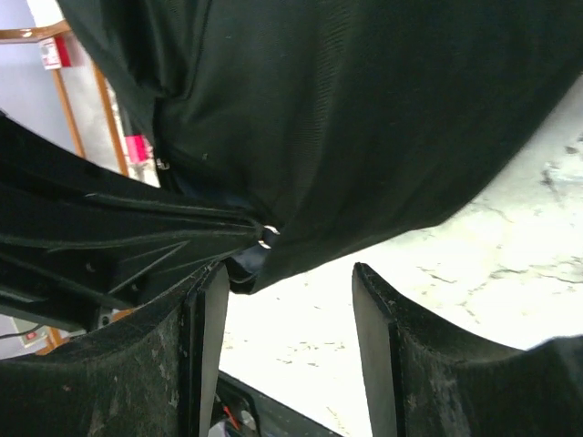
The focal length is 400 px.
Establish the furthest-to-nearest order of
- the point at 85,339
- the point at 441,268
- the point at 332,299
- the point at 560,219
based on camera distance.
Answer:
the point at 332,299, the point at 441,268, the point at 560,219, the point at 85,339

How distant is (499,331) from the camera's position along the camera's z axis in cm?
22.5

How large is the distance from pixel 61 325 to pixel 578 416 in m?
0.207

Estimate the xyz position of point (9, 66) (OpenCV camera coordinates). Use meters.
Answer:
(-0.402, -0.216, 0.570)

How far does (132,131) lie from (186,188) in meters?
0.272

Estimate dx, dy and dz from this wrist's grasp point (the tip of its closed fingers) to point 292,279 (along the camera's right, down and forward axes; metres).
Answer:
(0.002, 0.036, 0.213)

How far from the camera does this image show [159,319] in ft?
0.299

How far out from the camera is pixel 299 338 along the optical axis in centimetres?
38.7

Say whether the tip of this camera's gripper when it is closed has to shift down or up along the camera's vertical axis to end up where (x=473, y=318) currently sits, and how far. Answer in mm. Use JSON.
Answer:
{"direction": "down", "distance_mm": 41}

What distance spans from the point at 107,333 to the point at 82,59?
570mm

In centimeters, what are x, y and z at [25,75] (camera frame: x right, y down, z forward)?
(-38.8, -21.0, 58.3)

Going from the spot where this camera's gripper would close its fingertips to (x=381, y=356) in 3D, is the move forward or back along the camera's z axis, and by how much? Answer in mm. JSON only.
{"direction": "back", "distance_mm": 55}

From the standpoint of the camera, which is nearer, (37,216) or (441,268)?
(37,216)

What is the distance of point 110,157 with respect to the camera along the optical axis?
23.27 inches

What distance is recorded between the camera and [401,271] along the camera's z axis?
0.265m

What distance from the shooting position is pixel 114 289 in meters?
0.191

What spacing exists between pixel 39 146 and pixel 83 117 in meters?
0.504

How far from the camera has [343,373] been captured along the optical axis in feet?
1.156

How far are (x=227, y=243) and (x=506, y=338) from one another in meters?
0.169

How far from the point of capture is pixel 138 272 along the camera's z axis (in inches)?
7.51

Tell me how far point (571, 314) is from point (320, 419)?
29.2 centimetres

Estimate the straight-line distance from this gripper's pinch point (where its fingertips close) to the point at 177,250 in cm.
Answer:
7.0

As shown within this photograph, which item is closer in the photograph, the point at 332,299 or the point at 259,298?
the point at 332,299

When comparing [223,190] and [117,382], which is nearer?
[117,382]

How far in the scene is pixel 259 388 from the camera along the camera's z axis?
1.621ft

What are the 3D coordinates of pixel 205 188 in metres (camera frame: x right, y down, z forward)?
(-0.058, -0.020, 0.267)

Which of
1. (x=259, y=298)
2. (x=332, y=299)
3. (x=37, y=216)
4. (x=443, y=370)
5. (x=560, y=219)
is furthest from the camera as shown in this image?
(x=259, y=298)
